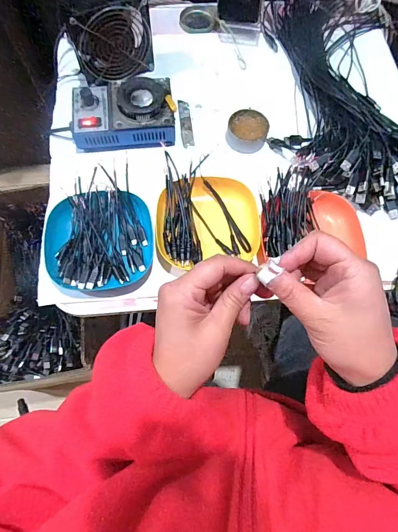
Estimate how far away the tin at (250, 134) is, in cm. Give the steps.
Opposite edges: (247, 109), (247, 153)
True size ≈ 7.0 cm
Apparent size = 153 - 109 = 44 px
Focal length ≈ 330 px
Depth = focal length × true size / apparent size = 330 × 7.0 / 44 = 52.5 cm
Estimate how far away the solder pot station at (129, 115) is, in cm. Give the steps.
Opposite edges: (71, 115), (174, 115)
True size ≈ 15.7 cm
Apparent size = 174 - 71 = 103 px
Depth = focal length × true size / apparent size = 330 × 15.7 / 103 = 50.3 cm
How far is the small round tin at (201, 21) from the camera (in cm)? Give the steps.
Opposite edges: (179, 19), (217, 19)
True size ≈ 7.2 cm
Apparent size = 217 - 179 = 38 px
Depth = focal length × true size / apparent size = 330 × 7.2 / 38 = 62.5 cm
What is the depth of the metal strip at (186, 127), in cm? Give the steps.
Opposite edges: (181, 100), (187, 148)
True size ≈ 7.8 cm
Apparent size = √((187 - 181)² + (148 - 100)²) = 48 px
Depth = focal length × true size / apparent size = 330 × 7.8 / 48 = 53.6 cm
